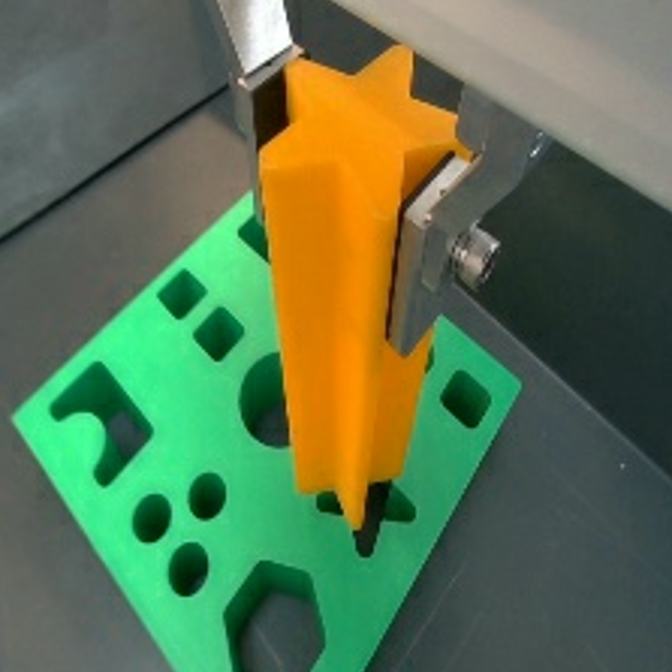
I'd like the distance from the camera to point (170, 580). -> 0.246 metres from the camera.
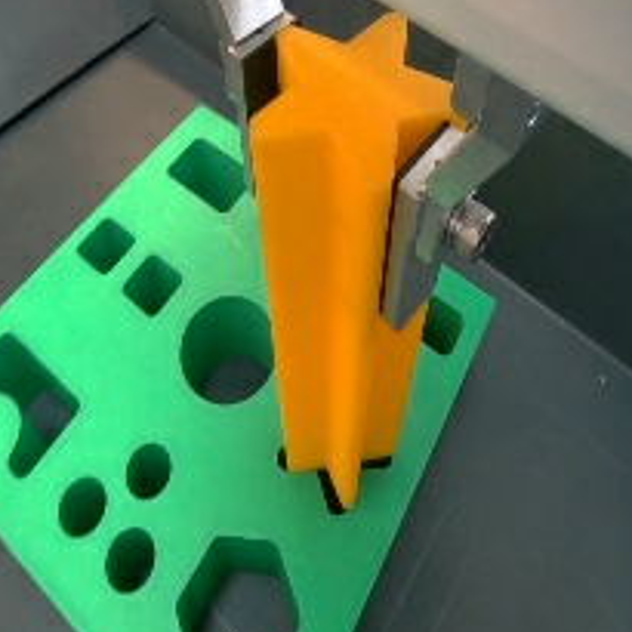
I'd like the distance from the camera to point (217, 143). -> 0.329 metres from the camera.
